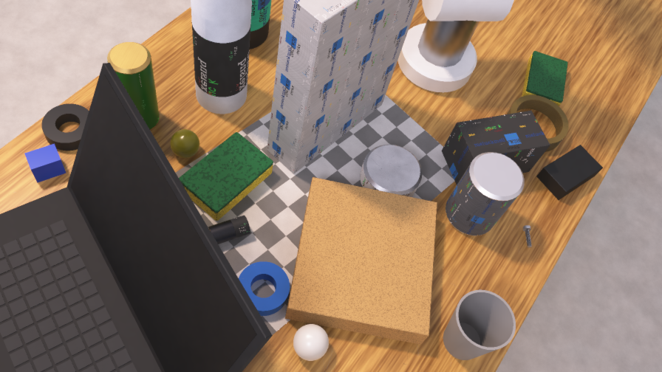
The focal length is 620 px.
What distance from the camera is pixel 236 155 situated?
85.7 cm

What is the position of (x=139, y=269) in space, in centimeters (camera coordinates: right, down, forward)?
(-21.7, 9.5, 70.6)

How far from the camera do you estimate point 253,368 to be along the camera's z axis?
0.744m

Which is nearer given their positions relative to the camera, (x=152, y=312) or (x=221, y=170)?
(x=152, y=312)

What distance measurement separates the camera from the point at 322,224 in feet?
2.664

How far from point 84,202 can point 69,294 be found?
11.6 centimetres

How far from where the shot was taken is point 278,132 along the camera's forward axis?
0.847 metres

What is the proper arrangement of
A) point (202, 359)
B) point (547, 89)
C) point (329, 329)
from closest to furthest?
point (202, 359)
point (329, 329)
point (547, 89)

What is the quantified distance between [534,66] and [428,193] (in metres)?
0.315

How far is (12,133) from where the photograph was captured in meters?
1.717

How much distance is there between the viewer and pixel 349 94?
2.749 ft

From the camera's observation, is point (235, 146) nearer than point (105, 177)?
No

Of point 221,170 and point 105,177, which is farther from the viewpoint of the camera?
point 221,170

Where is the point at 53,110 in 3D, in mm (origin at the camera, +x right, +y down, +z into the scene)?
(-383, -105, 862)

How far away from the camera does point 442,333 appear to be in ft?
2.629

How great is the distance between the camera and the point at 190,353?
25.75 inches

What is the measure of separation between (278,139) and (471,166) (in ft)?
0.858

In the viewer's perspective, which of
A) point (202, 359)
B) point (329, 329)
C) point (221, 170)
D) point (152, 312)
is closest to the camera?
point (202, 359)

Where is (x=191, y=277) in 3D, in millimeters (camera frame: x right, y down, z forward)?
(-139, 92, 624)

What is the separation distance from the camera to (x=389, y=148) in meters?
0.895

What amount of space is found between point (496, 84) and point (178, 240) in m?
0.635

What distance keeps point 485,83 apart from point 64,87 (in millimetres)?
1302

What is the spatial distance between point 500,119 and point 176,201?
0.501 metres
